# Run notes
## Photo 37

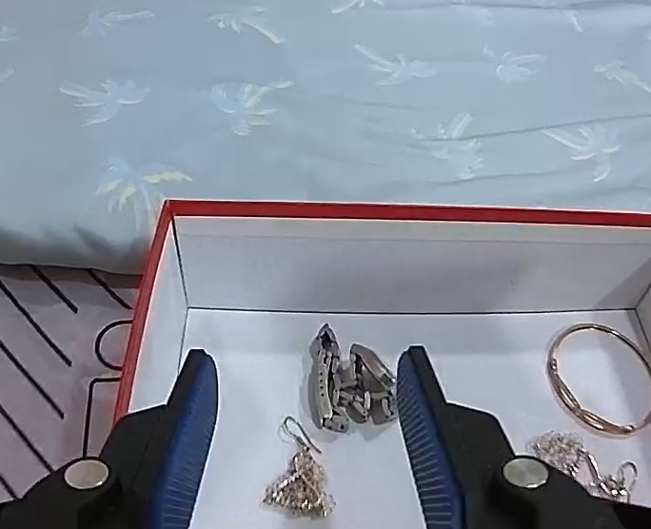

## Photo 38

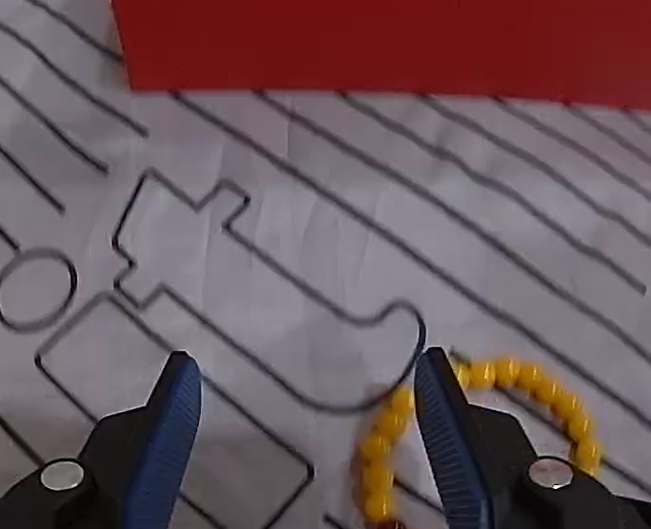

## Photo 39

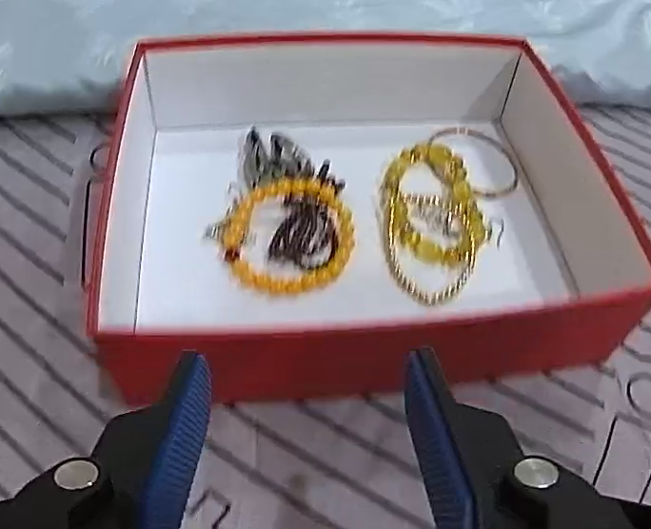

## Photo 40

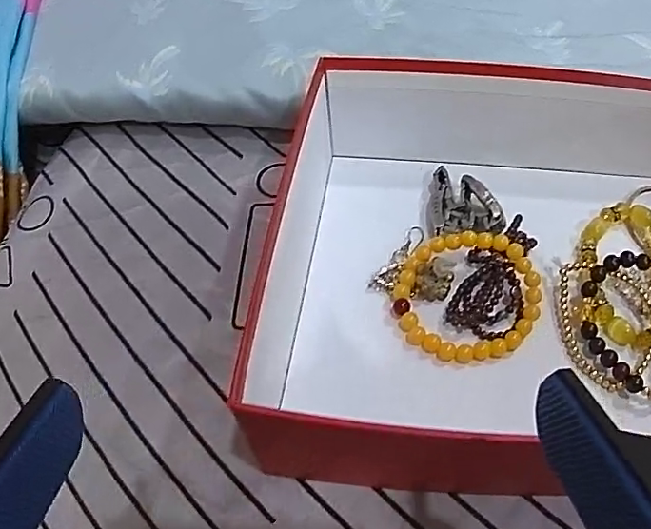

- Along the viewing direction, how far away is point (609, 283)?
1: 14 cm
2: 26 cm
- 2
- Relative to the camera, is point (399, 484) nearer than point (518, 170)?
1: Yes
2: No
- 1
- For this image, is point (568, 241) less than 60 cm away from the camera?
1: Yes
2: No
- 1
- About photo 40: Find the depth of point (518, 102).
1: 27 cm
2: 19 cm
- 1
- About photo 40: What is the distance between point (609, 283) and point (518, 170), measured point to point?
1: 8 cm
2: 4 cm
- 1
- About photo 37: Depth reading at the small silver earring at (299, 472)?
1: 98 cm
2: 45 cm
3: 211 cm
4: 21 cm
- 4
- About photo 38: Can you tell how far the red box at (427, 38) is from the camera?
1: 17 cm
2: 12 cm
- 1
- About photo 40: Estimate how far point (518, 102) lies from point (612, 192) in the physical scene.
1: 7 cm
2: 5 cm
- 1
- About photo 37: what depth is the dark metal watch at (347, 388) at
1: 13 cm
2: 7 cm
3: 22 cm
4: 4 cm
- 3
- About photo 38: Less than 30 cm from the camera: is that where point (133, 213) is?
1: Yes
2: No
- 1
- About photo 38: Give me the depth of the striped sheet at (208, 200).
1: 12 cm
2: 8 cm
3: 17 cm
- 3
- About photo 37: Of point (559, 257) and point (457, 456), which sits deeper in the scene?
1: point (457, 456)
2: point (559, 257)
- 2
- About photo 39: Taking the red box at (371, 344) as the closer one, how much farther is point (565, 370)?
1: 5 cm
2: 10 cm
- 1
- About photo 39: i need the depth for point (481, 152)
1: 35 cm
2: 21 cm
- 1
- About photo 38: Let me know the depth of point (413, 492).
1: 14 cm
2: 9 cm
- 1
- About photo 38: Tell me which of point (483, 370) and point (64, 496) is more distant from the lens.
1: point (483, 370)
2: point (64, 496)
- 1
